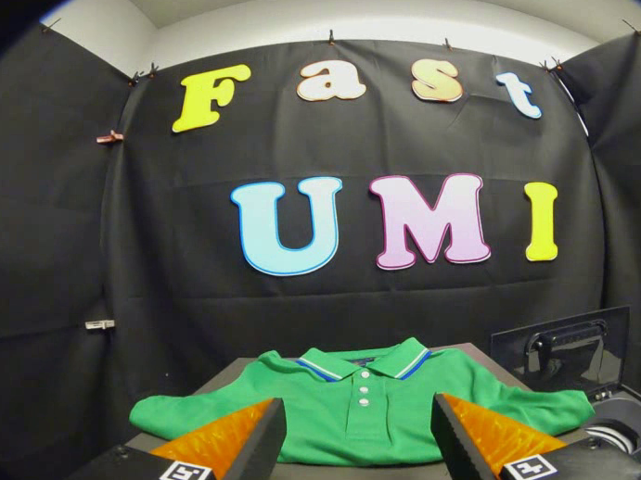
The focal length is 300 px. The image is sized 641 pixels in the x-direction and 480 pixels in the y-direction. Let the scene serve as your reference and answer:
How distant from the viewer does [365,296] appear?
33.04 inches

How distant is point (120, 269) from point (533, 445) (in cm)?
111.2

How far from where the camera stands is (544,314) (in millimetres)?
780

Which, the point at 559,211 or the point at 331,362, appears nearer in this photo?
the point at 331,362

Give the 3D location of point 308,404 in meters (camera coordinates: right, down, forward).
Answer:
(-0.015, 0.165, 0.231)

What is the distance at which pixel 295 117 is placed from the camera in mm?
912

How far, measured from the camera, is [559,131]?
2.830ft

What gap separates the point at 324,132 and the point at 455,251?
1.911ft

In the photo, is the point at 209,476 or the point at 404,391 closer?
the point at 209,476

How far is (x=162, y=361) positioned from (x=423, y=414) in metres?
0.951

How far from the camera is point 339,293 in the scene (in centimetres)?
84.5

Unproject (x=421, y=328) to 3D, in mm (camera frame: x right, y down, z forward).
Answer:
(292, 293, 815)

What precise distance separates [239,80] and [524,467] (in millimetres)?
1224

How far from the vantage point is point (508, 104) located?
2.916 ft

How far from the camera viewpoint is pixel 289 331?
83.9cm

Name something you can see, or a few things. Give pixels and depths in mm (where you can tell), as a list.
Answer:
- green polo shirt (360, 400): 230 mm
- small washing machine (638, 428)

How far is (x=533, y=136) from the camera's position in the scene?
34.11 inches

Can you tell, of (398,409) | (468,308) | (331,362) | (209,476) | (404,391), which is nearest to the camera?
(209,476)
